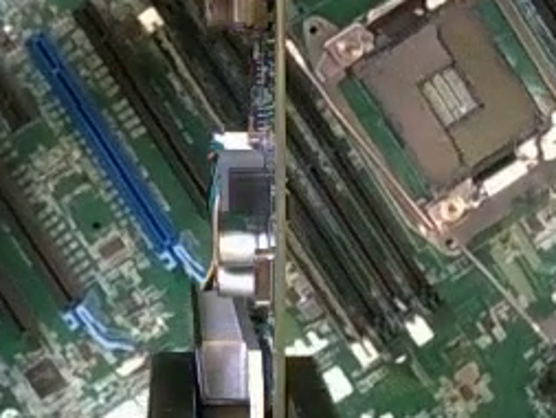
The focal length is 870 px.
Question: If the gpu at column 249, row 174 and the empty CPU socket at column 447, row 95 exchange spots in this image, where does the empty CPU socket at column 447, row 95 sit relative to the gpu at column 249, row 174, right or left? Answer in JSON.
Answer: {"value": "left"}

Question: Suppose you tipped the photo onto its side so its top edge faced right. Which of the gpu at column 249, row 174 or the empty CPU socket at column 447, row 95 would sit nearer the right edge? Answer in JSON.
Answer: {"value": "the empty CPU socket"}

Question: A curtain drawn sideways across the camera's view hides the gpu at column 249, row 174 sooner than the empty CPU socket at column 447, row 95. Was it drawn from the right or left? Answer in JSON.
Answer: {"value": "left"}

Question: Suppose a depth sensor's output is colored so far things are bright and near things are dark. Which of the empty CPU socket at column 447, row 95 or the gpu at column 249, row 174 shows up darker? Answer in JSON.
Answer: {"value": "the gpu"}

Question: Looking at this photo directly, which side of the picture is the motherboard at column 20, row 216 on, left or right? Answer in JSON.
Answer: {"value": "left"}

